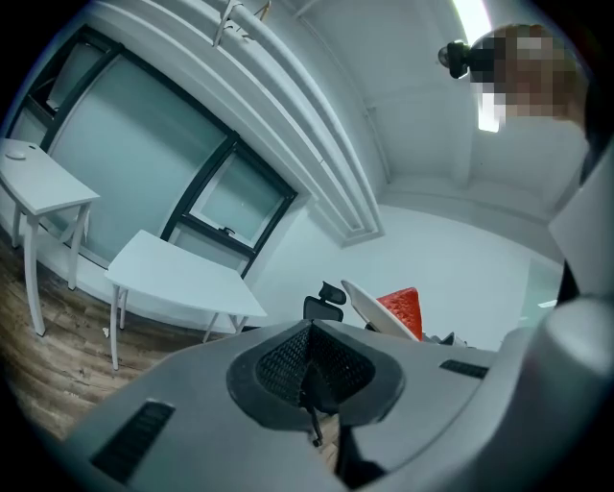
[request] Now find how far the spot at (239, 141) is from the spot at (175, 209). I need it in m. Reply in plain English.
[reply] About 0.83 metres apart.
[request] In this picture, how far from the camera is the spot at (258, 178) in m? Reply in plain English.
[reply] That's 1.38 metres.
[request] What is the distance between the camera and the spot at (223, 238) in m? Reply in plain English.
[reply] 1.30 metres from the camera.
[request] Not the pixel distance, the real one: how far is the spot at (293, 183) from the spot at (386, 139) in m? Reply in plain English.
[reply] roughly 1.60 metres
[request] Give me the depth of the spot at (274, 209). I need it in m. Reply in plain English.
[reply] 1.61 metres.
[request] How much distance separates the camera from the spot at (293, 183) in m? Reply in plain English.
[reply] About 1.48 metres.
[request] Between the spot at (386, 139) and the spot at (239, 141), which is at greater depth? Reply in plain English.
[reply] Farther: the spot at (386, 139)
